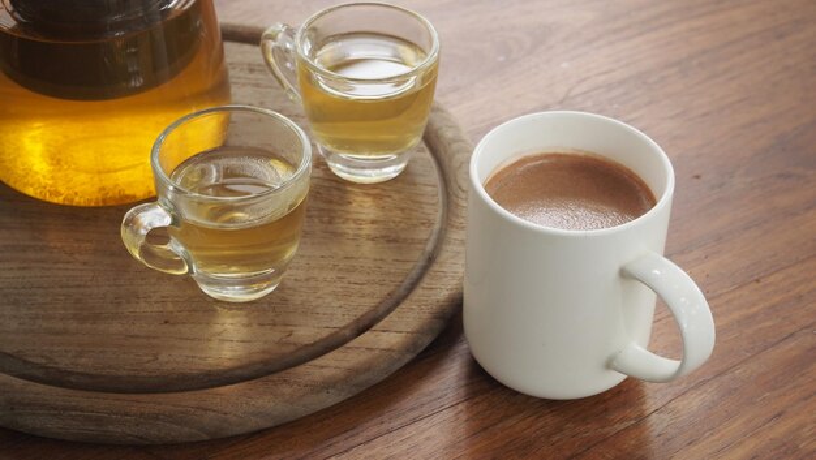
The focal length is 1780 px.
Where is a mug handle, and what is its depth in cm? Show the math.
Location: (683, 316)
Opposite edges: (666, 381), (670, 261)
Apparent span = sqrt((670 - 666)^2 + (381 - 261)^2) = 120 px
Real span ≈ 4.7 cm
Depth = focal length * real span / apparent span = 1780 * 4.7 / 120 = 69.7 cm
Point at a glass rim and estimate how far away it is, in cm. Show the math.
Location: (231, 108)
Opposite edges: (150, 154), (310, 147)
Apparent span = sqrt((310 - 150)^2 + (154 - 147)^2) = 160 px
Real span ≈ 6.8 cm
Depth = focal length * real span / apparent span = 1780 * 6.8 / 160 = 75.7 cm
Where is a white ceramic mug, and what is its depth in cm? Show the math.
Location: (574, 274)
Opposite edges: (537, 115), (600, 391)
Apparent span = sqrt((600 - 537)^2 + (391 - 115)^2) = 283 px
Real span ≈ 11.5 cm
Depth = focal length * real span / apparent span = 1780 * 11.5 / 283 = 72.3 cm
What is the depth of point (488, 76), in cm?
96.0
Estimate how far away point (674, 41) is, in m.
0.998
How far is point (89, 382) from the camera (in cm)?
74.5
